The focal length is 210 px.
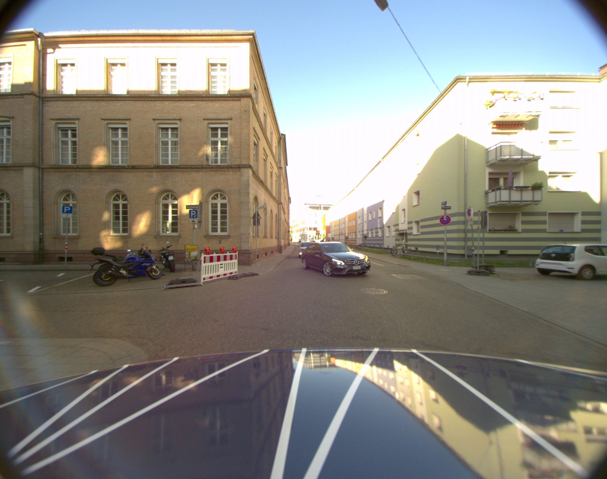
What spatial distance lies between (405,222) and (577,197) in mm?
11192

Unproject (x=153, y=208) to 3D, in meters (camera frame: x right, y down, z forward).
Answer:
(-8.96, -2.00, 12.68)

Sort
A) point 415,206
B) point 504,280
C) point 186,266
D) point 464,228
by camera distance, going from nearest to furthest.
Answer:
1. point 504,280
2. point 186,266
3. point 464,228
4. point 415,206

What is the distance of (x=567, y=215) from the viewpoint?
1443 cm

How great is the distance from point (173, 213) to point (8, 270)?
835 centimetres

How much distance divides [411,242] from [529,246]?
316 inches

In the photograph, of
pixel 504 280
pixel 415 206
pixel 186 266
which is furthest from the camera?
pixel 415 206

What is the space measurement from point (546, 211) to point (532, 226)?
1368mm

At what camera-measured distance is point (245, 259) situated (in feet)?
41.1

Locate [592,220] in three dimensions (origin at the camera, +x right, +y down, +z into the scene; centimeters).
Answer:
(1909, -142, 1415)

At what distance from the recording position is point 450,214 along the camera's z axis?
1503 cm

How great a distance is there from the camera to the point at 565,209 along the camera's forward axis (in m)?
14.2

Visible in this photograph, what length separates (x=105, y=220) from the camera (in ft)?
41.7

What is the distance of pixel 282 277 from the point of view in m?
9.56

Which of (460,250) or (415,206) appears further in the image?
(415,206)

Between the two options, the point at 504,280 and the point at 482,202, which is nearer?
the point at 504,280

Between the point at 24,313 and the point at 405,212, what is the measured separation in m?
24.6

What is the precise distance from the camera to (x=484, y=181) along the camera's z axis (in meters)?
14.2

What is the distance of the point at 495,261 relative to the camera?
43.3ft

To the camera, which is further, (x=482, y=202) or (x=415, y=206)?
(x=415, y=206)

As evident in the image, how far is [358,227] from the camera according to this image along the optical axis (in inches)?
1646

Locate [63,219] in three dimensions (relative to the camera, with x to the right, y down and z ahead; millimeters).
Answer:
(-12802, -1173, 11320)

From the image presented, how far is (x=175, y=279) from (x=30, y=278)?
693 cm
